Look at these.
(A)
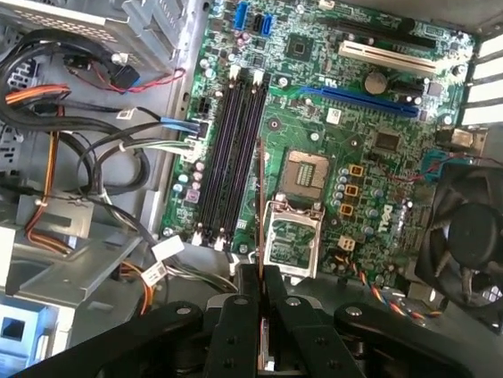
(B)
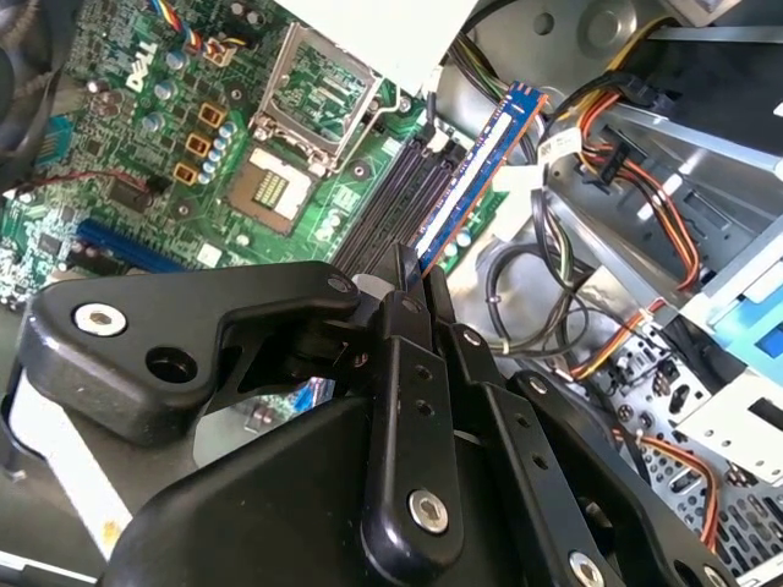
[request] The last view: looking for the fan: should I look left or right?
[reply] Left.
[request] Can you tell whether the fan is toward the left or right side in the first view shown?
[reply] Right.
